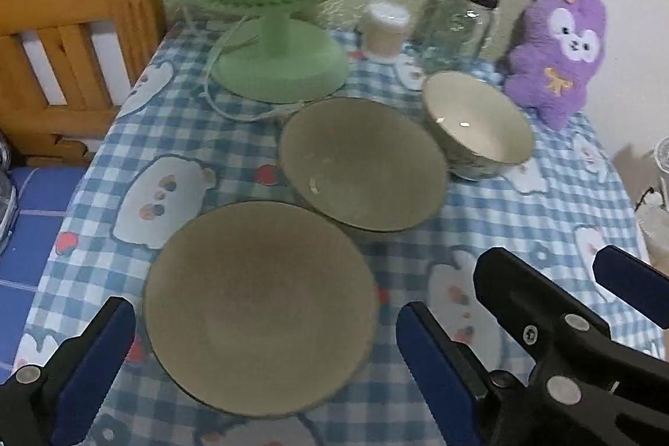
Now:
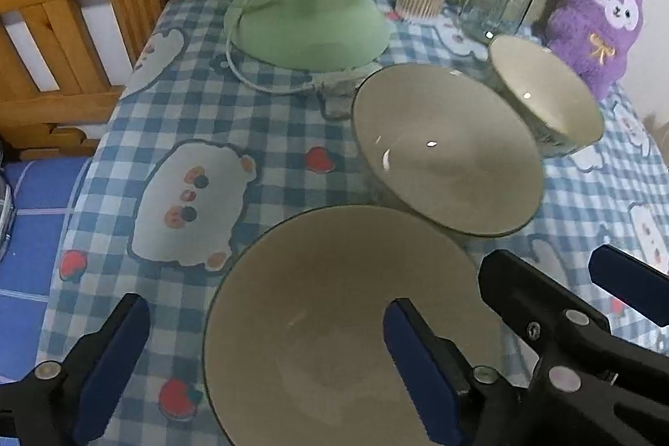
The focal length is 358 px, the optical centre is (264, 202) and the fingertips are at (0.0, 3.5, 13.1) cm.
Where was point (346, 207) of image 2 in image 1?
[256, 203]
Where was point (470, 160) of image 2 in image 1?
[381, 177]
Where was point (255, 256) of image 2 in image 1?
[182, 238]
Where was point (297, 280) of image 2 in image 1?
[219, 255]
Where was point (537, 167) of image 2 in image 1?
[443, 184]
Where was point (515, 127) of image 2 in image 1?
[426, 151]
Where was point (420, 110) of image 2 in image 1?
[345, 137]
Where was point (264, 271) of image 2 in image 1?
[190, 249]
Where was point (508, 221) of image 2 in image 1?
[403, 224]
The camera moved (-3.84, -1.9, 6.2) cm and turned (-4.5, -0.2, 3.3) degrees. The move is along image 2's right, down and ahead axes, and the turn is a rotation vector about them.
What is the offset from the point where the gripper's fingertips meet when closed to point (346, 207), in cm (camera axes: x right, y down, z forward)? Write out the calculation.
Same point in image 1: (256, 203)
Lens distortion: small
Without the rotation = (256, 203) rotated by (4.5, 0.2, -3.3) degrees = (256, 175)
Parallax in x = 256 - 346 = -90 px
Pixels from centre = 256 - 264 = -8 px
Depth = (focal length × move right - pixels from centre × move ahead) / parallax = (358 × (-3.84) - (-8) × 6.2) / (-90) = (-1374.72 - (-49.6)) / (-90) = -1325.12 / (-90) = 14.7 cm
Right of the camera = (x - centre x) × depth / focal length = (346 - 264) × 14.7 / 358 = 3.4 cm
Down from the camera = (y - centre y) × depth / focal length = (207 - 202) × 14.7 / 358 = 0.2 cm
Offset = (right, down, depth) - fingertips = (3.4, 0.2, 14.7) - (0.0, 3.5, 13.1) = (3.4, -3.3, 1.6) cm
If I closed now, would that point be between the fingertips? no
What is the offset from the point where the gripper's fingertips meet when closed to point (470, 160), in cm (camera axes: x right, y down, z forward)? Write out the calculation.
Same point in image 1: (381, 177)
Lens distortion: too large to triangulate
Depth by eye ≈ 21.4 cm
Right of the camera ≈ 14.0 cm
Down from the camera ≈ -2.9 cm
Offset = (right, down, depth) - fingertips = (14.0, -2.9, 21.4) - (0.0, 3.5, 13.1) = (14.0, -6.4, 8.3) cm
If I closed now, would that point be between the fingertips? no
